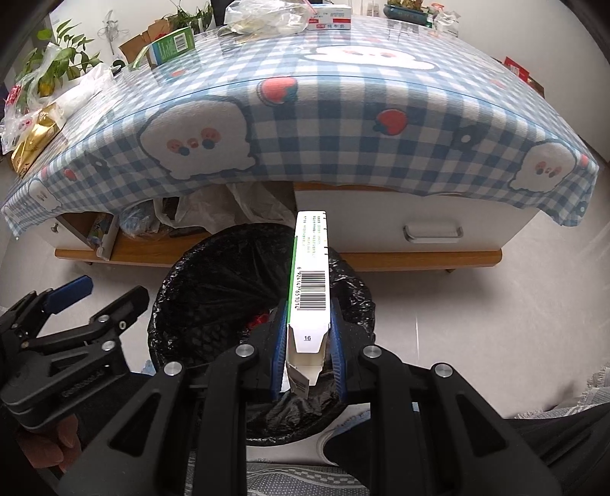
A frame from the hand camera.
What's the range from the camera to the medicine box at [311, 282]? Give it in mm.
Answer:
122
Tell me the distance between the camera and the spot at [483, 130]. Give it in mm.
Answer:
128
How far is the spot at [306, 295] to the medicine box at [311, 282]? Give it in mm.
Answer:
8
